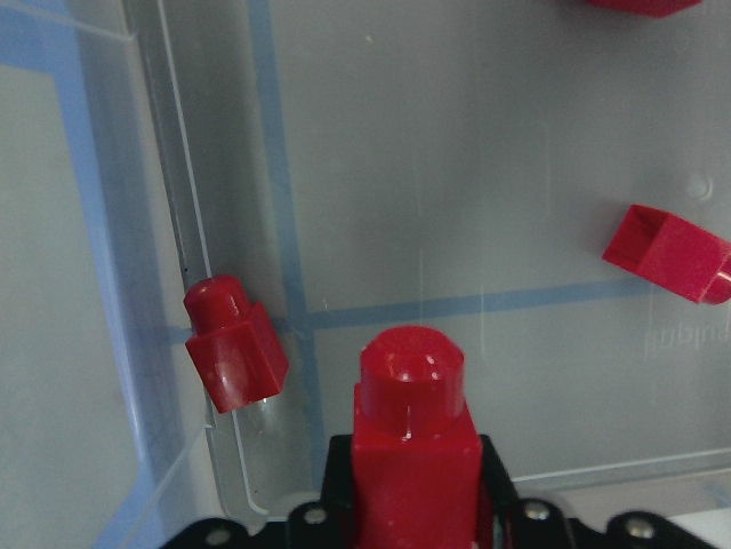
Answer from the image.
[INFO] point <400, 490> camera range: 4.9 in
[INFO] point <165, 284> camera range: 10.3 in
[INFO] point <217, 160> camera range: 9.8 in
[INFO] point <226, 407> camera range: 9.4 in
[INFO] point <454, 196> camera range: 10.3 in
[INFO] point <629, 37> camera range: 9.7 in
